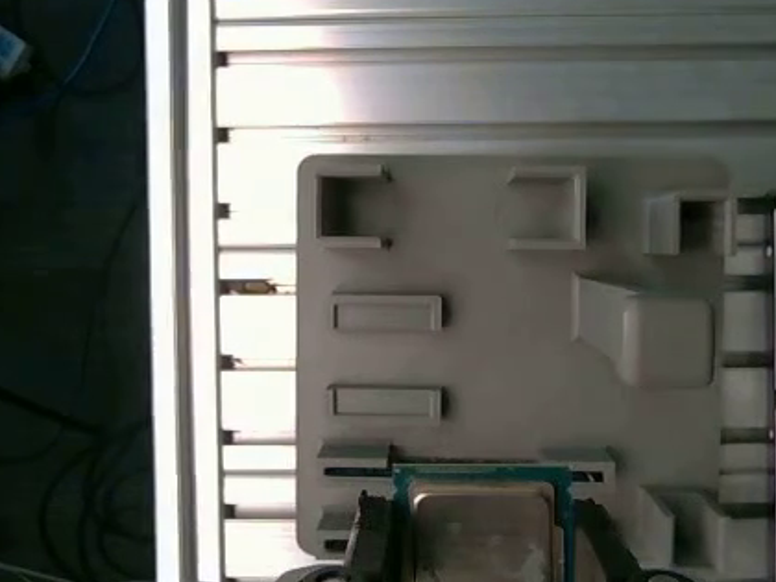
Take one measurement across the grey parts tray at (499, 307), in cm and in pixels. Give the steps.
Physical size ≈ 24.1 cm
Edges: (298, 356), (763, 356)
Size in pixels = 763 - 298 = 465 px
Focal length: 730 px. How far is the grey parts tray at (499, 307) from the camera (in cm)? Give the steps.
Distance from the camera = focal length * physical size / size in pixels = 730 * 24.1 / 465 = 37.8 cm
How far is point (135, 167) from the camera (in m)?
1.229
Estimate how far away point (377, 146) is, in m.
0.383
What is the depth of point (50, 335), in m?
1.234
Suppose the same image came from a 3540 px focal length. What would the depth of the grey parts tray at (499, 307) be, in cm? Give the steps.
Distance from the camera = focal length * physical size / size in pixels = 3540 * 24.1 / 465 = 183.5 cm
